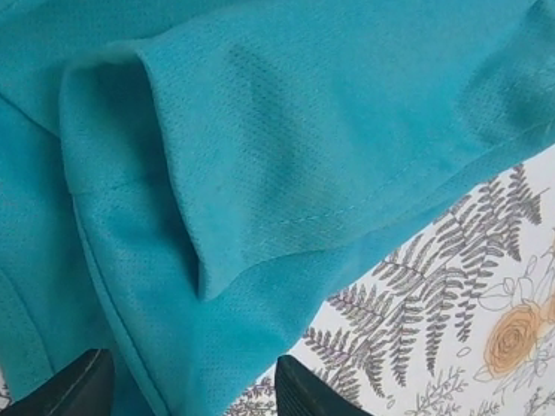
Input: In this photo, is the teal cloth seen at (143, 140) on the left or the right side of the gripper? Answer in JSON.
Output: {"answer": "left"}
Input: Moving forward 2 cm, would the gripper's fingertips go farther than the teal cloth seen at (143, 140)? Answer in JSON.
Output: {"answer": false}
